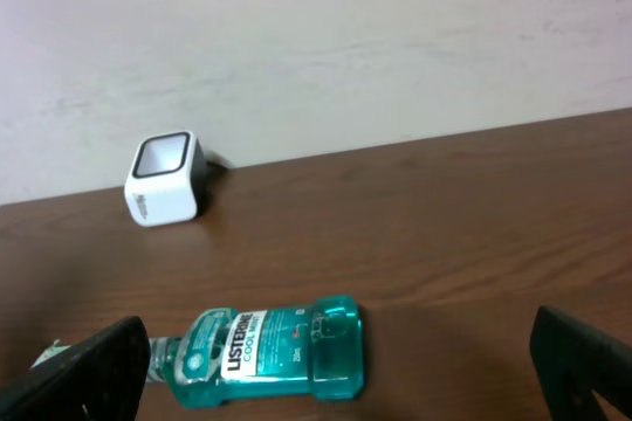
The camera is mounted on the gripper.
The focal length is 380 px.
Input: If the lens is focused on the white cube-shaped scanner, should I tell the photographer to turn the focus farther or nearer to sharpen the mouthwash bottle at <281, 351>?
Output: nearer
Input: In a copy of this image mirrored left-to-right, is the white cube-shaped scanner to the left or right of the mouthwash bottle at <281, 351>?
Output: right
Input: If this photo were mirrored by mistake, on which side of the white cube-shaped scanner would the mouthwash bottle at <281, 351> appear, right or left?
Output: left
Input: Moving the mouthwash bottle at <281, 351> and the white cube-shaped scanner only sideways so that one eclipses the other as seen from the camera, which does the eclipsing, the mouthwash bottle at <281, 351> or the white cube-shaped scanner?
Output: the mouthwash bottle
